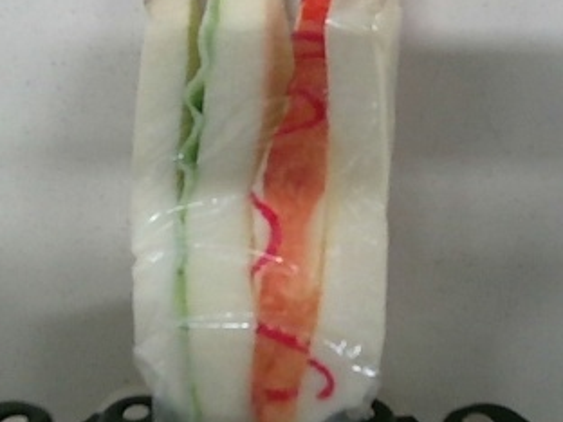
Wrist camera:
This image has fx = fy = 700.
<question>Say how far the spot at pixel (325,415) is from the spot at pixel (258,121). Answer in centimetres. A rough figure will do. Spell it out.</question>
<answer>five centimetres</answer>
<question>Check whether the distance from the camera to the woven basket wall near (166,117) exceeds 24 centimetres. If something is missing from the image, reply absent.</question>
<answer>absent</answer>
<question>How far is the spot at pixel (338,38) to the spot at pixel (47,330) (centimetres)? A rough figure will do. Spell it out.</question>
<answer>twelve centimetres</answer>
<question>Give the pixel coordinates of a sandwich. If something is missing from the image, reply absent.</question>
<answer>(269,231)</answer>
